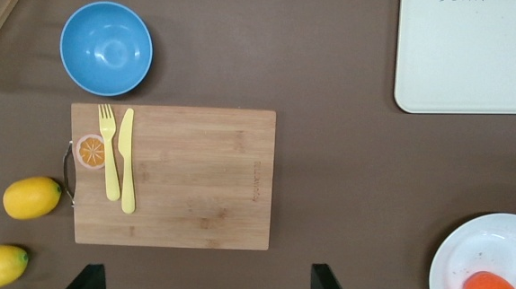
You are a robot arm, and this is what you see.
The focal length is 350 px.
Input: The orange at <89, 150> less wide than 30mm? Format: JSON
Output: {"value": false}
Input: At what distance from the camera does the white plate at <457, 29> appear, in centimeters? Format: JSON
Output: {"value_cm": 56.4}
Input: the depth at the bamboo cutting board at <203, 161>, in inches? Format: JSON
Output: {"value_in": 22.7}
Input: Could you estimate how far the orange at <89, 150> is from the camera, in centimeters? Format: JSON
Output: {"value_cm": 56.6}
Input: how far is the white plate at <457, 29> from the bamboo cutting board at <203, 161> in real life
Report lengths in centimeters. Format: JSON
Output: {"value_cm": 46.8}
